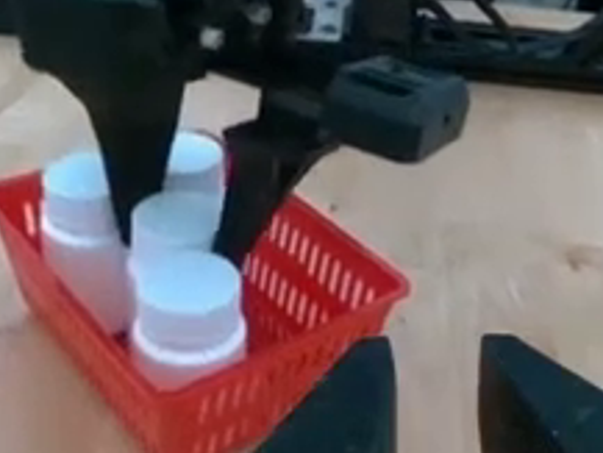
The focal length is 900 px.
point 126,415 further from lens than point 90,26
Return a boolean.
True
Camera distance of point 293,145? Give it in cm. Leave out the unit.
30.4
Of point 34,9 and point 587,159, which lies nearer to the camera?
point 34,9
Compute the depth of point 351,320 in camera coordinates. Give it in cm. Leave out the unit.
33.3
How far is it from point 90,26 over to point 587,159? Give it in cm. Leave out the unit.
39.1
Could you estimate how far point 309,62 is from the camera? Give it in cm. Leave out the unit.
31.0
